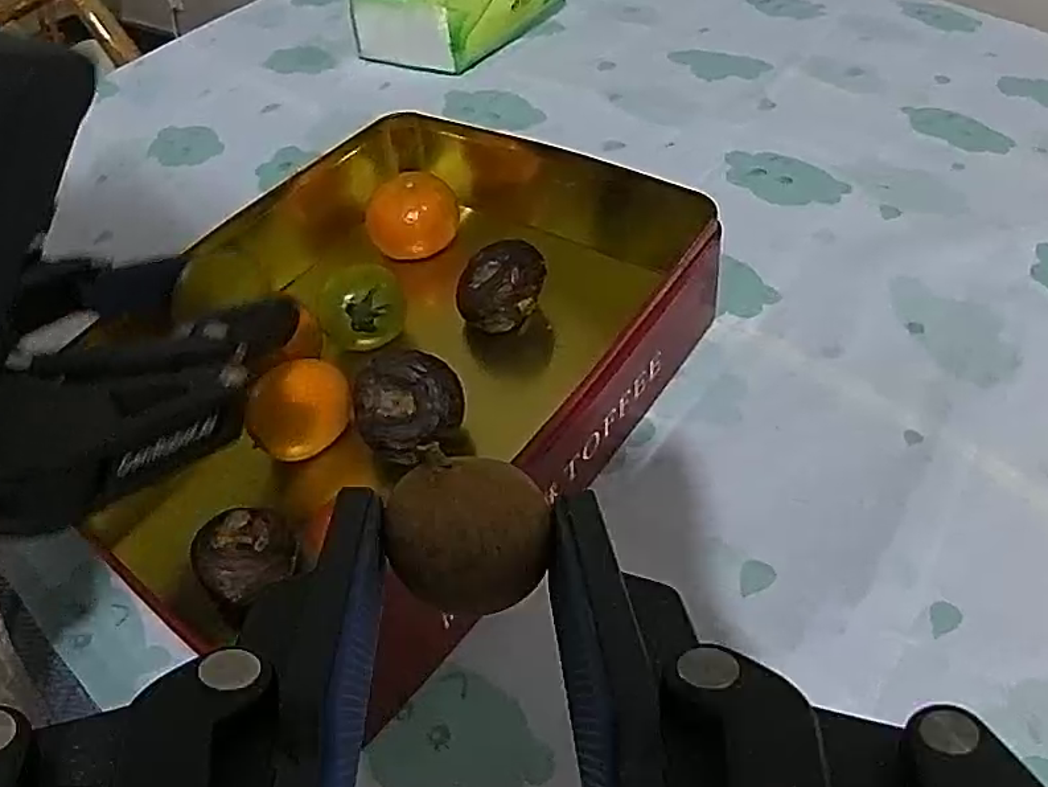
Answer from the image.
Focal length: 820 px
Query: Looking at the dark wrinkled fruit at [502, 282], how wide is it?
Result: 33mm, roughly.
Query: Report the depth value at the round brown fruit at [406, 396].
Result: The depth is 279mm.
